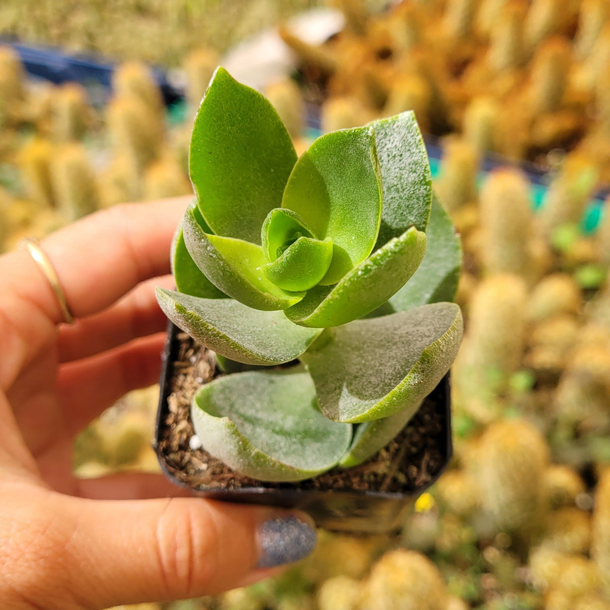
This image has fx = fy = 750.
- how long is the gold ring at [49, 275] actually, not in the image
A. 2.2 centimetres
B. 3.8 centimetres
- A
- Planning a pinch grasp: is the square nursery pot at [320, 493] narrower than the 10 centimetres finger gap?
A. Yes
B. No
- A
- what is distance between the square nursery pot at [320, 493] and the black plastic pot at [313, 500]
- 0.9 centimetres
